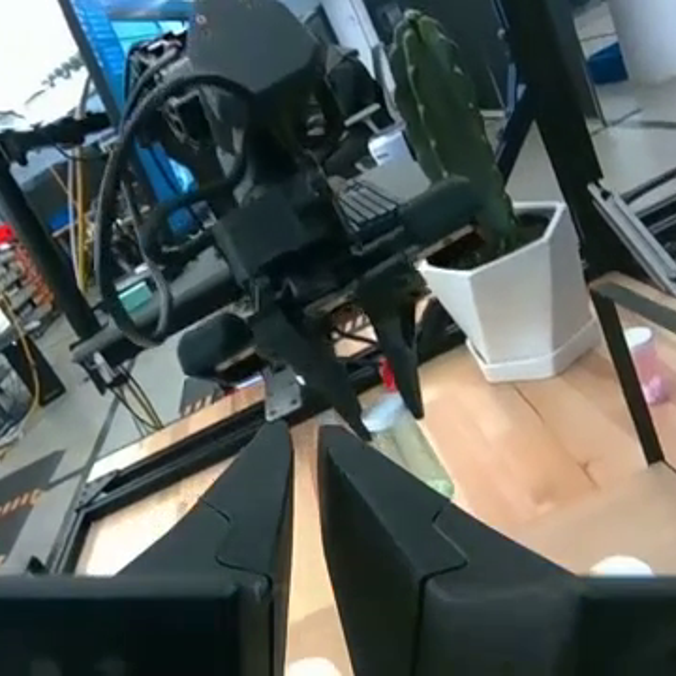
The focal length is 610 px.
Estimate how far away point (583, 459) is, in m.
0.485
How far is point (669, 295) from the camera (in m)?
0.613
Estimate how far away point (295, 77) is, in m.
0.298
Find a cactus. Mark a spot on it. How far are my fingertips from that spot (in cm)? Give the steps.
Where the fingertips would meet: at (305, 450), depth ≈ 11.0 cm
Cactus: at (434, 85), depth ≈ 50.9 cm
Forward = object depth - fingertip depth = 50.9 - 11.0 = 39.9 cm
Right of the fingertips ≈ 14.6 cm
Down from the fingertips ≈ -23.7 cm
Straight-line distance = sqrt(forward^2 + right^2 + down^2) = sqrt(39.9^2 + 14.6^2 + (-23.7)^2) = 48.7 cm
